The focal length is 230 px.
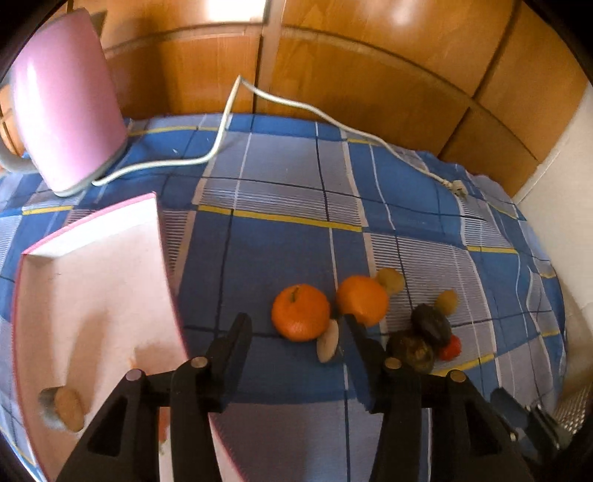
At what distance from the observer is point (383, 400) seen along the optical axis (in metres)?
0.06

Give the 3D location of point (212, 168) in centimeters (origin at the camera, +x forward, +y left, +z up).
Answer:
(23.1, 9.3, 10.1)

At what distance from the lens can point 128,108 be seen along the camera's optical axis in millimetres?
263

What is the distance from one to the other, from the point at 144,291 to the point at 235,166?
16.7 cm

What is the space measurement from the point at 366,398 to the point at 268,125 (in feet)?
1.11

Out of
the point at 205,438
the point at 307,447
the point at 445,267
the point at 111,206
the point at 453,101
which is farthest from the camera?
the point at 453,101

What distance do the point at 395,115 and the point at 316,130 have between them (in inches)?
6.44

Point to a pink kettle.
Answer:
(66,111)

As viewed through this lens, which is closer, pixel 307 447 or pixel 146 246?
pixel 307 447

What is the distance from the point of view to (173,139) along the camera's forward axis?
0.818 feet

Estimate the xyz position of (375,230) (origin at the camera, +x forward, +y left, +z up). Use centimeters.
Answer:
(23.3, -8.7, 3.0)

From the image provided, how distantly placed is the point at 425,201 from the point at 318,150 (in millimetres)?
164

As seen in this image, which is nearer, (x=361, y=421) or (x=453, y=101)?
(x=361, y=421)

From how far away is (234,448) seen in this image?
108 millimetres

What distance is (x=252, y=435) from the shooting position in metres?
0.12

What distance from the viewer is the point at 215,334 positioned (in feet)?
0.49

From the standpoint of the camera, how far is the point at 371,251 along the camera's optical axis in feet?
0.71

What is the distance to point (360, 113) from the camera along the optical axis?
0.33 meters
